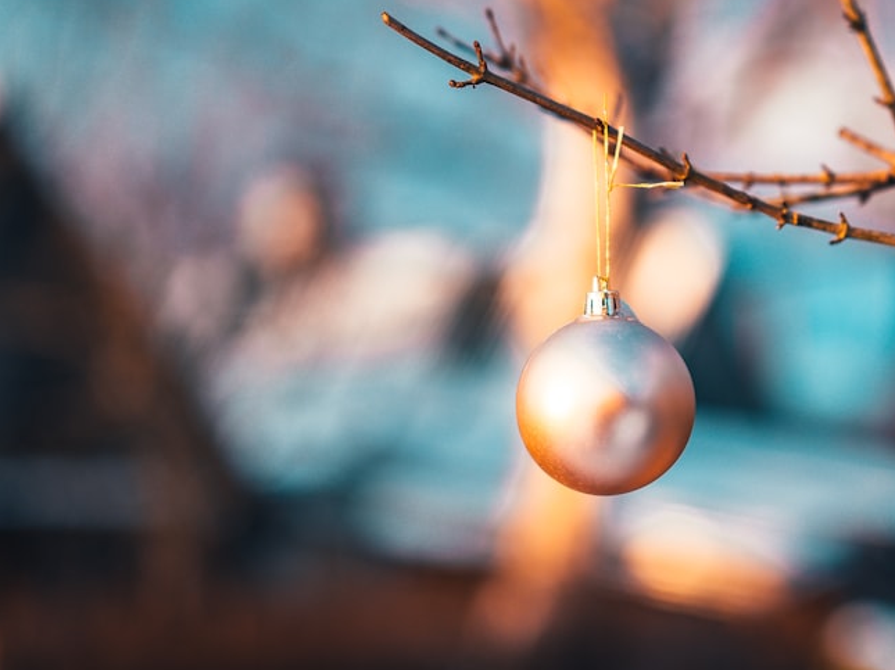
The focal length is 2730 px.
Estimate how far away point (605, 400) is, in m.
0.872
